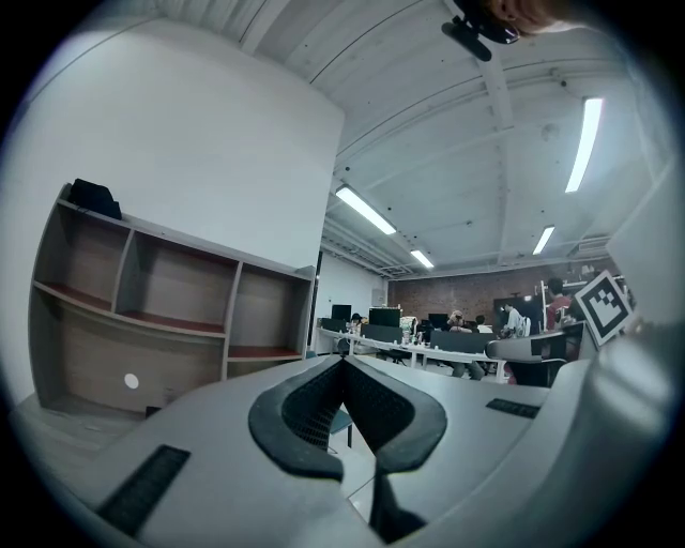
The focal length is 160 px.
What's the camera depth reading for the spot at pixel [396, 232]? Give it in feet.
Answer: 10.4 feet.
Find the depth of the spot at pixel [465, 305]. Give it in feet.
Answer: 12.6 feet.
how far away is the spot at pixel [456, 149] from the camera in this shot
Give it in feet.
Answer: 3.7 feet.
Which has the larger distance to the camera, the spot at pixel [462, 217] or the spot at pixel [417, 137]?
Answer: The spot at pixel [462, 217].
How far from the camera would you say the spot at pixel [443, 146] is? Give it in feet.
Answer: 4.2 feet.
